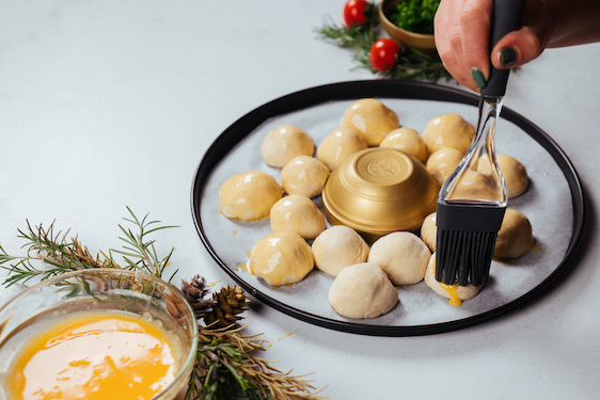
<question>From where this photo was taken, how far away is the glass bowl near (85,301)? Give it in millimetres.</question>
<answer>555 mm.</answer>
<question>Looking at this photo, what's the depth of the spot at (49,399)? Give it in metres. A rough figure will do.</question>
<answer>0.50 m.</answer>
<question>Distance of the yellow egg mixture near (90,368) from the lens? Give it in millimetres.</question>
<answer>516 mm.</answer>
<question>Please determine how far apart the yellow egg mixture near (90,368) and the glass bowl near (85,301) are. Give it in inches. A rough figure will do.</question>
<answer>2 in.</answer>
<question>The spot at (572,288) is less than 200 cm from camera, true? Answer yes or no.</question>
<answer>Yes.</answer>
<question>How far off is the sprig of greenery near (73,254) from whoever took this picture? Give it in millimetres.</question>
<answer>600 mm.</answer>
